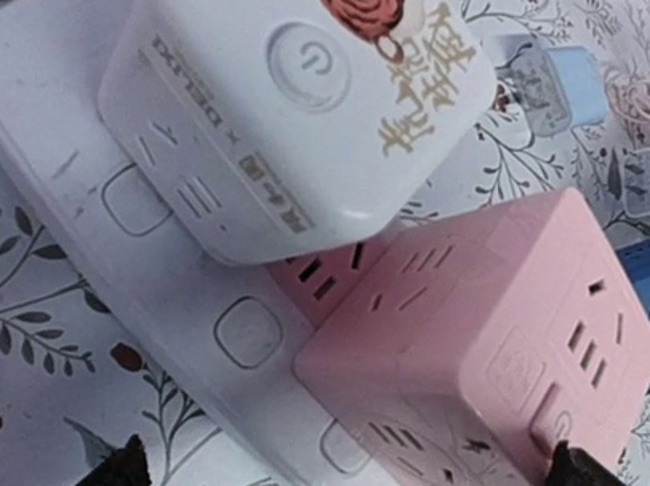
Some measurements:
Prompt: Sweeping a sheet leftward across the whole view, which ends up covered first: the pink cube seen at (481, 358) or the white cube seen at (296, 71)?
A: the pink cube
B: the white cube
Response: A

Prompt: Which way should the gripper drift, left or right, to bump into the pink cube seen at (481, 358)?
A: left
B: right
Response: B

